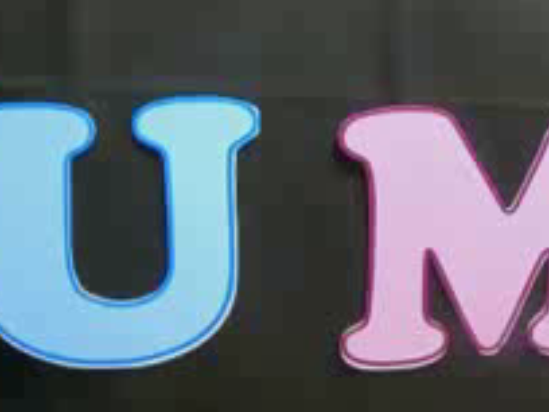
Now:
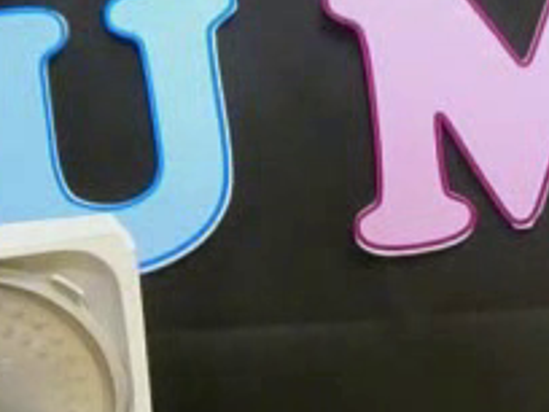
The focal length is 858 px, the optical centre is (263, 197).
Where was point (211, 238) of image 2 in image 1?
[208, 341]
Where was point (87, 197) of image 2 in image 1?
[96, 293]
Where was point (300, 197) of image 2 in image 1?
[294, 311]
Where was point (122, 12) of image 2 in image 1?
[150, 121]
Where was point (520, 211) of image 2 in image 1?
[488, 340]
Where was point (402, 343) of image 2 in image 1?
out of view
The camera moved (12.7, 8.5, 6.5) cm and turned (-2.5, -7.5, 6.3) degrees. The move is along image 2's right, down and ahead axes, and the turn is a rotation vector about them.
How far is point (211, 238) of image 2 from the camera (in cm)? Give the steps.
Same point in image 1: (208, 341)
Lens distortion: too large to triangulate
Depth by eye ≈ 83.6 cm
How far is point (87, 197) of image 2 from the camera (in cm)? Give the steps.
Same point in image 1: (96, 293)
Lens distortion: too large to triangulate
Depth by eye ≈ 85.0 cm
